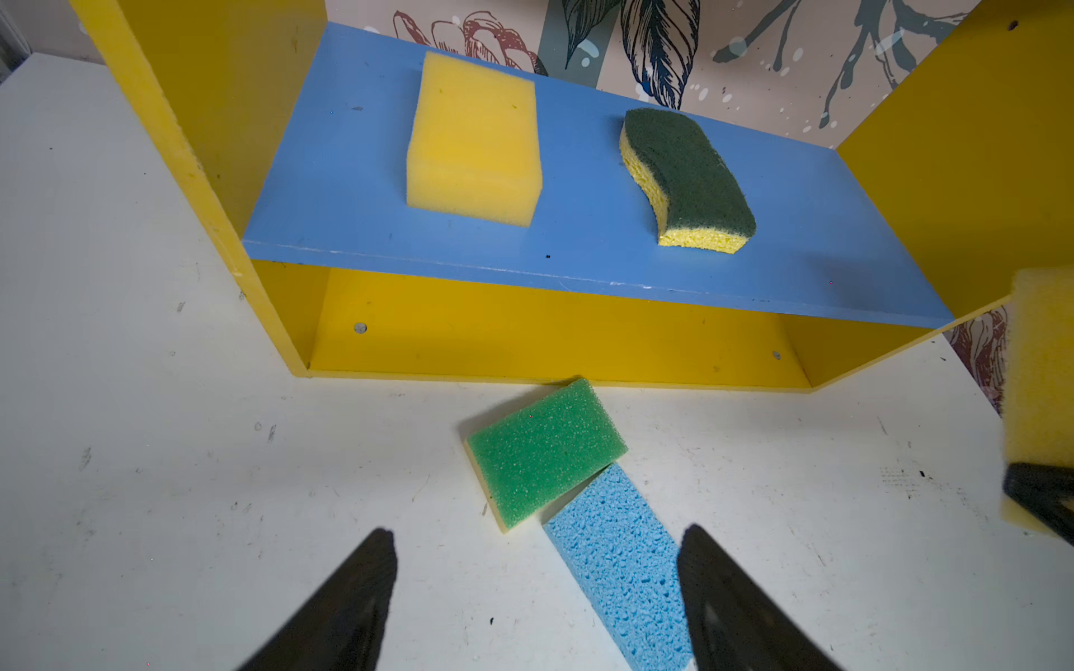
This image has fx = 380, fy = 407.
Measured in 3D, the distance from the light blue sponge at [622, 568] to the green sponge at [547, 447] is nine centimetres.
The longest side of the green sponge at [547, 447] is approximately twelve centimetres.
